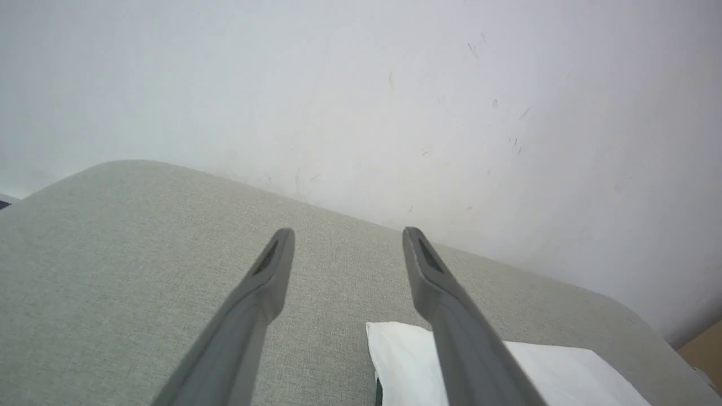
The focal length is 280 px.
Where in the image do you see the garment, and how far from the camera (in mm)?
(563, 373), 290 mm

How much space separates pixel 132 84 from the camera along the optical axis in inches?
19.37

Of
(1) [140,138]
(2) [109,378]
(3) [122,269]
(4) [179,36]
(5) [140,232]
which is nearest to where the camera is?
(2) [109,378]

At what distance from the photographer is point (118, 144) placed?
21.44 inches

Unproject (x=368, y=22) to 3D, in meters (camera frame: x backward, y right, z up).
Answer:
(-0.451, 0.015, 0.286)

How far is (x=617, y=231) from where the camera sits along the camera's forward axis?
2.150ft

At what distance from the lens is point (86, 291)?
220 millimetres

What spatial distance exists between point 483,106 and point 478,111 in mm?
12

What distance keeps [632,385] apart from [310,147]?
58.7 cm

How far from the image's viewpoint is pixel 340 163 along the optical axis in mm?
569

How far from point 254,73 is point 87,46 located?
30.0cm

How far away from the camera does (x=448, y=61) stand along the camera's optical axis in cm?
47.9

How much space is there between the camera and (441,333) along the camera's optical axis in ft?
0.228

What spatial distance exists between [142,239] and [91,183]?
5.54 inches

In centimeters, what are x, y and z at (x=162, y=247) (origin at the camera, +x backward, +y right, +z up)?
(-28.0, -20.2, -5.3)

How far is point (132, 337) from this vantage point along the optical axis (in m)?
0.204

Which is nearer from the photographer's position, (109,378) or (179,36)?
(109,378)

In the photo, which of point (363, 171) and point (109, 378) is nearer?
point (109, 378)
